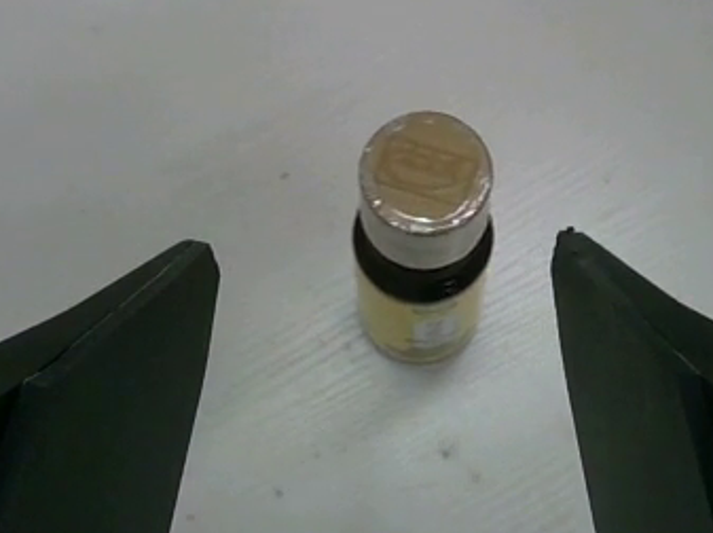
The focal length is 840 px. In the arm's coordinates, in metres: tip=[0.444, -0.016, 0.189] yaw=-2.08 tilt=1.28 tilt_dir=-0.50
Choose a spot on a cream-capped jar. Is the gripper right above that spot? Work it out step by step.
Cream-capped jar: at (422, 225)
Spot straight below the gripper: (412, 387)
Error right in the picture ≈ 0.007 m
Error up in the picture ≈ 0.012 m
Picture right, in the arm's axes = (cos(yaw), sin(yaw)) = (cos(-2.08), sin(-2.08)) = (-0.487, -0.873)
Picture up, in the arm's axes = (-sin(yaw), cos(yaw)) = (0.873, -0.487)
Move = error right * picture right + error up * picture up = 0.007 * (-0.487, -0.873) + 0.012 * (0.873, -0.487) = (0.007, -0.012) m
Target = tip + move = (0.444, -0.016) + (0.007, -0.012) = (0.451, -0.028) m
Length of the move = sqrt(0.007^2 + (-0.012)^2) = 0.014 m
Lined up (within 0.02 m)? 0.014 < 0.02, so yes
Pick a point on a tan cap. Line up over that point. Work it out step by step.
Tan cap: at (422, 163)
Spot straight below the gripper: (412, 387)
Error right in the picture ≈ 0.007 m
Error up in the picture ≈ 0.024 m
Picture right, in the arm's axes = (cos(yaw), sin(yaw)) = (cos(-2.08), sin(-2.08)) = (-0.487, -0.873)
Picture up, in the arm's axes = (-sin(yaw), cos(yaw)) = (0.873, -0.487)
Move = error right * picture right + error up * picture up = 0.007 * (-0.487, -0.873) + 0.024 * (0.873, -0.487) = (0.018, -0.018) m
Target = tip + move = (0.444, -0.016) + (0.018, -0.018) = (0.462, -0.034) m
Length of the move = sqrt(0.018^2 + (-0.018)^2) = 0.025 m
Already lined up (within 0.02 m)? 0.025 >= 0.02, so no
